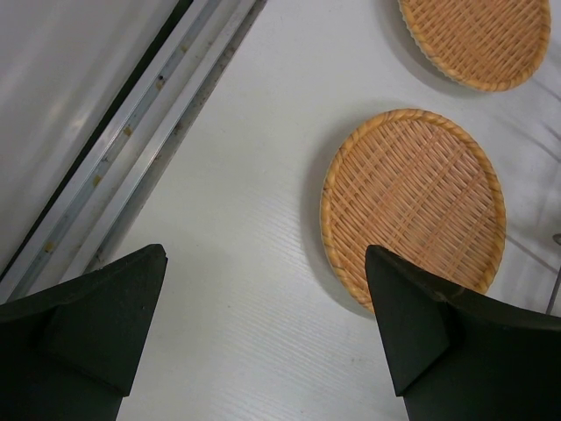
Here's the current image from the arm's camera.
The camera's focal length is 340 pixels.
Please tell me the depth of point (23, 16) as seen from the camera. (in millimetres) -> Around 233 millimetres
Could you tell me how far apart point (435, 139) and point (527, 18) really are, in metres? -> Around 0.175 metres
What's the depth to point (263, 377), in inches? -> Around 9.8 inches
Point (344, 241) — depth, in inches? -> Around 10.1 inches
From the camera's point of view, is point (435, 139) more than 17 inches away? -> No
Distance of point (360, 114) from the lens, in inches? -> Around 11.3 inches
